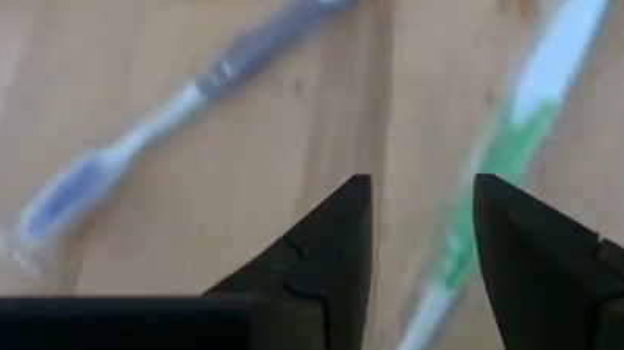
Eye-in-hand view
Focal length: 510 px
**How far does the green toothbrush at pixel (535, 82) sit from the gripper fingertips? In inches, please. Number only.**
2.5

